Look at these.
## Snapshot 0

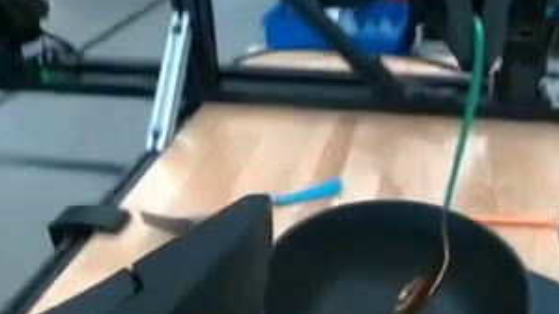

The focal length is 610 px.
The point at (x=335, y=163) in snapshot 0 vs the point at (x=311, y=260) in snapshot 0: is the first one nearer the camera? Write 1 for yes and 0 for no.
0
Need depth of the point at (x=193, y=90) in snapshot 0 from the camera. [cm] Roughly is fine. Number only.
71
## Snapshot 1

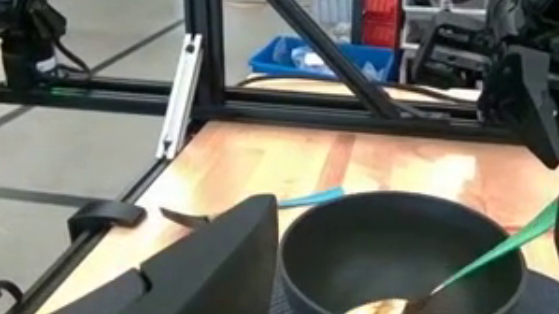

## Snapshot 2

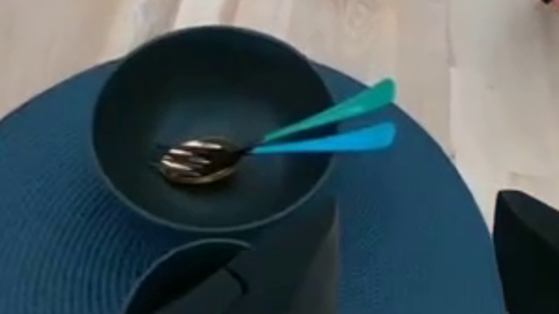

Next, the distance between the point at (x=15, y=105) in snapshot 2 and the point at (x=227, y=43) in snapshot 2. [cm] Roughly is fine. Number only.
16
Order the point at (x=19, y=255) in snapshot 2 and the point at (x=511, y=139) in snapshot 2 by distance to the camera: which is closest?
point at (x=19, y=255) in snapshot 2
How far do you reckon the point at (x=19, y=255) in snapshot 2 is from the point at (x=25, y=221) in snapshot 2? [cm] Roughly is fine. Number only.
2
